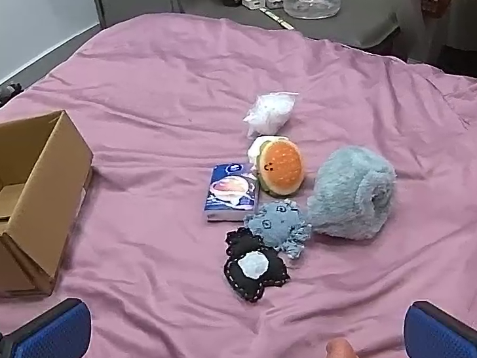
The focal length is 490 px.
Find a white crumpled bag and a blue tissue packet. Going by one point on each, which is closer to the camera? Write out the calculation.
White crumpled bag: at (270, 111), depth ≈ 60.5 cm
Blue tissue packet: at (230, 193), depth ≈ 51.3 cm
Compare the depths: 51.3 < 60.5
Answer: blue tissue packet
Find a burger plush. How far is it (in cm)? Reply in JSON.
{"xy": [280, 168], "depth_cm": 51.8}
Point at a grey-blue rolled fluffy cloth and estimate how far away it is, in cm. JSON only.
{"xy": [354, 193], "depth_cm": 44.4}
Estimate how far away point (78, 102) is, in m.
0.741
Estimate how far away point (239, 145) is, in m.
0.611
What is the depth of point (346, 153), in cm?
47.3
